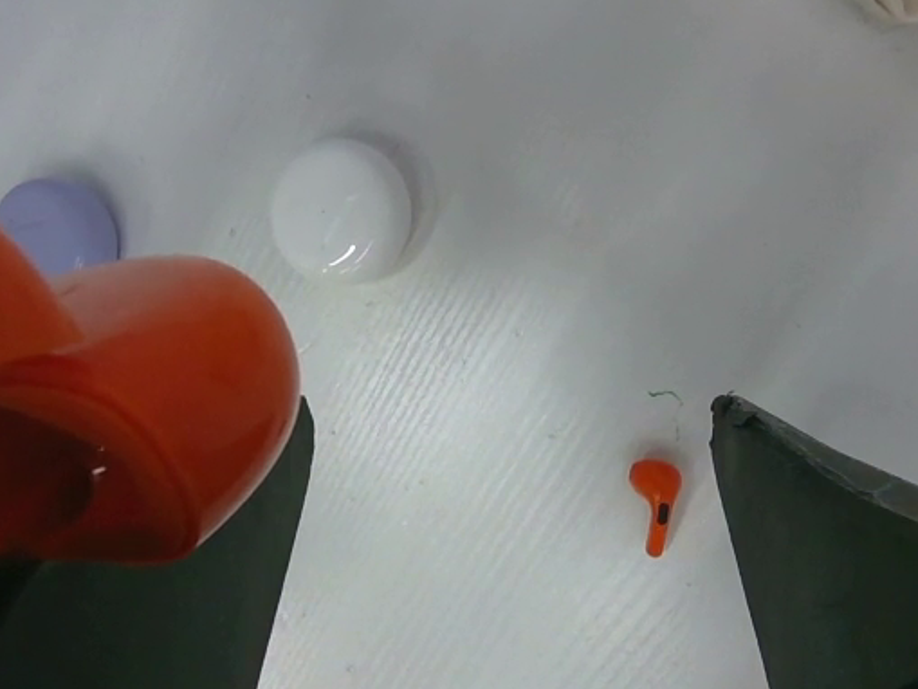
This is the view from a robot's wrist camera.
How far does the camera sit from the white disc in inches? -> 9.0
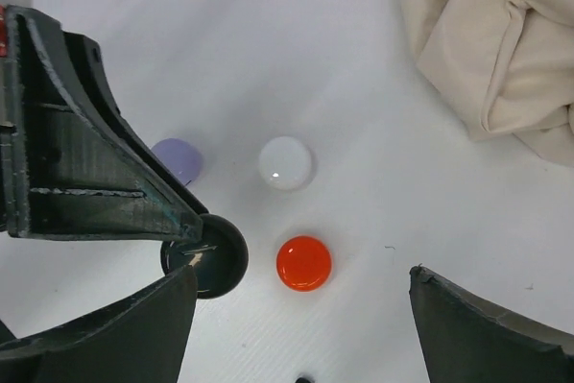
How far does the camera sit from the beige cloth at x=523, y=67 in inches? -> 10.8
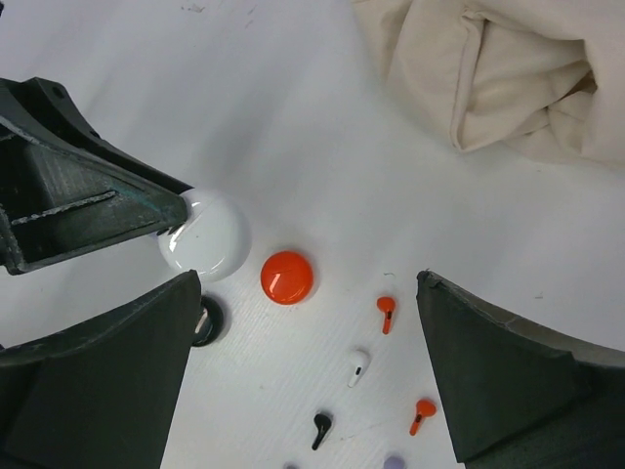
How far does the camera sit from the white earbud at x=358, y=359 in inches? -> 13.2
